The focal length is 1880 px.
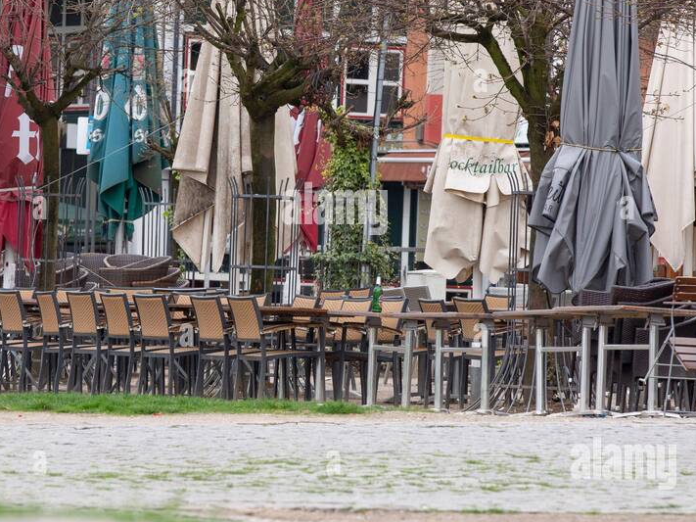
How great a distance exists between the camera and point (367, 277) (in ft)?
104

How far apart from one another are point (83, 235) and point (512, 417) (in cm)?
1783

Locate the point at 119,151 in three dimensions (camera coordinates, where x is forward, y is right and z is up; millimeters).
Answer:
(22259, -2704, 1300)

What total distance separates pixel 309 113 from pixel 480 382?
38.1 feet

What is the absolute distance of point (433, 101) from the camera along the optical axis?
134ft

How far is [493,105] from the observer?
1913cm

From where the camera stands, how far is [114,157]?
2229cm

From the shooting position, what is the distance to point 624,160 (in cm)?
1551

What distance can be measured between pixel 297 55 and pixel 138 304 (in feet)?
11.2

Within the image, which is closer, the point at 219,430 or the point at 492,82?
the point at 219,430

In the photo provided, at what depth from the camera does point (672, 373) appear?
15.6 meters

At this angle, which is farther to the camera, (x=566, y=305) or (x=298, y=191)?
(x=298, y=191)

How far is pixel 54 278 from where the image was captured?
20.6 m

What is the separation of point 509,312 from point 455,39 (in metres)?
4.47

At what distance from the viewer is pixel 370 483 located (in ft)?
28.1

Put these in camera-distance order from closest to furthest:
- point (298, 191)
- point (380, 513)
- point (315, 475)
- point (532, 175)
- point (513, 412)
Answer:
1. point (380, 513)
2. point (315, 475)
3. point (513, 412)
4. point (532, 175)
5. point (298, 191)

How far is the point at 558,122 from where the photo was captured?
63.1 ft

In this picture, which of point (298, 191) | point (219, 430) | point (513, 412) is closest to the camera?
point (219, 430)

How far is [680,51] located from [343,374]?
6856 millimetres

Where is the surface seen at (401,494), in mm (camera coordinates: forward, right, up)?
(8122, 233, -1006)

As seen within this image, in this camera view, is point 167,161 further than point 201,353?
Yes

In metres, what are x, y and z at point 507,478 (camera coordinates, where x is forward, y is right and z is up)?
(9.06, 0.77, -1.05)

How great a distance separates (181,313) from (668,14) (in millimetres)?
5787
